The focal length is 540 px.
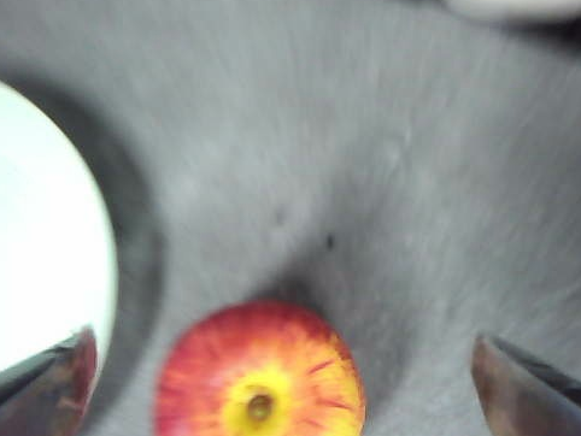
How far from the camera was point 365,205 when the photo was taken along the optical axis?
239 millimetres

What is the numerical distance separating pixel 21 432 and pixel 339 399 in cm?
9.8

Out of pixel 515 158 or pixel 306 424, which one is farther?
pixel 515 158

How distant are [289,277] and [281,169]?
0.049 m

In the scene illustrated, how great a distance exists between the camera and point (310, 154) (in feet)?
0.802

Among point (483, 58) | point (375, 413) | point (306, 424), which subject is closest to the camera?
point (306, 424)

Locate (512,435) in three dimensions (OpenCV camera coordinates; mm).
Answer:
(47, 46, 113)

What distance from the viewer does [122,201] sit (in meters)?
0.249

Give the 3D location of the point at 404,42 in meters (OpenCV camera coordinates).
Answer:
(0.051, -0.079, 0.250)

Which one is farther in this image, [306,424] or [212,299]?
[212,299]

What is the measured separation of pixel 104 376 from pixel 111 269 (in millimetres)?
54

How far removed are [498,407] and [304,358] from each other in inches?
2.62

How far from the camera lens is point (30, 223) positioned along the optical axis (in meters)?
0.245

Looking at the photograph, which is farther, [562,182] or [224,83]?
[224,83]

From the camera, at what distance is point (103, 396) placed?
9.28 inches

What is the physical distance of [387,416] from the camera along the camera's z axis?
0.223m

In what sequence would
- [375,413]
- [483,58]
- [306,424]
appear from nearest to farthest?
[306,424]
[375,413]
[483,58]

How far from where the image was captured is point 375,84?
0.248 m

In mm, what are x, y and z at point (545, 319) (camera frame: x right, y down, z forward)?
(105, 42, 224)

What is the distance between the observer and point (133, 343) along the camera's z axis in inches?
9.38

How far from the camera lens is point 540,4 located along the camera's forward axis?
0.529ft

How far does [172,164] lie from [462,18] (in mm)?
146

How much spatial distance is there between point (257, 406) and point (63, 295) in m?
0.116
